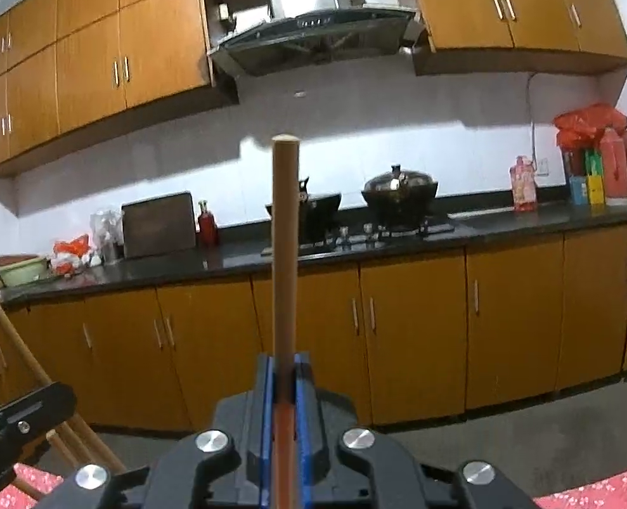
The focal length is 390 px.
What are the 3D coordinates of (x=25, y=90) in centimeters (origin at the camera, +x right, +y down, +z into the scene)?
(-149.6, -89.3, 150.6)

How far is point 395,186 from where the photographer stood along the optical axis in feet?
4.837

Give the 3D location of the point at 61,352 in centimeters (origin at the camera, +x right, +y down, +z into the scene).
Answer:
(-116.1, 44.7, 148.9)

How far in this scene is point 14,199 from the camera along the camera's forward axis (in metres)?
2.008

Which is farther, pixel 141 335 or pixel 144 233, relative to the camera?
pixel 144 233

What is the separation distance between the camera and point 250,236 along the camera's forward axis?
1.888 meters

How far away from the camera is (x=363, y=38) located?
1.492 meters

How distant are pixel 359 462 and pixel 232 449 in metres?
0.027

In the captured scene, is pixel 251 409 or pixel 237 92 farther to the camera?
pixel 237 92

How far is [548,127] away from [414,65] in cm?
77.1

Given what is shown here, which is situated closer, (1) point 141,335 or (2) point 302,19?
(2) point 302,19

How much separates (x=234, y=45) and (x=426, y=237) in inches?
40.83

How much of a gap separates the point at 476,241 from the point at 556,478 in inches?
34.33

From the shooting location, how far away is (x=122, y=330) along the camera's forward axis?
1432 mm

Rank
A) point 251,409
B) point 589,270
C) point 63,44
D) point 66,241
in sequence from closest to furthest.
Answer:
1. point 251,409
2. point 589,270
3. point 63,44
4. point 66,241

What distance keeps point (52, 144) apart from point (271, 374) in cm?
212.2

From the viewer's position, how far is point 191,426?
58.66 inches

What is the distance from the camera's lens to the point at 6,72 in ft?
4.904

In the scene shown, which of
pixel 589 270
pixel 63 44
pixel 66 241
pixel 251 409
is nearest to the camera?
pixel 251 409

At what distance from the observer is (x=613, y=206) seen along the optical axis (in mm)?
1348

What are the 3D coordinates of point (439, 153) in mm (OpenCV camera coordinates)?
(608, -486, 1771)

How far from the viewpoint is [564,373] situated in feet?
4.322

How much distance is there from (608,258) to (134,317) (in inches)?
75.11
